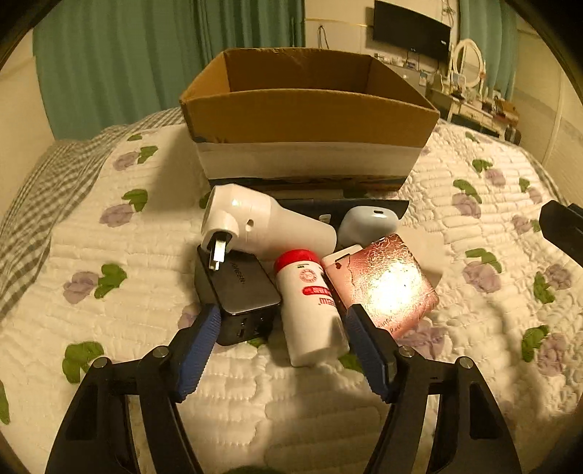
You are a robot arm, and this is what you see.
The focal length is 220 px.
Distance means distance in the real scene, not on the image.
- Between pixel (306, 379) and pixel (376, 416), what's the distance?
- 1.9 inches
- Distance, pixel (243, 112) to pixel (278, 245)?
- 4.0 inches
- i need the depth for pixel (306, 379)
- 4.6 inches
- the depth at pixel (376, 416)?
- 3.5 inches
- Checking: how far is pixel (278, 245) from my camera right now?
- 6.1 inches
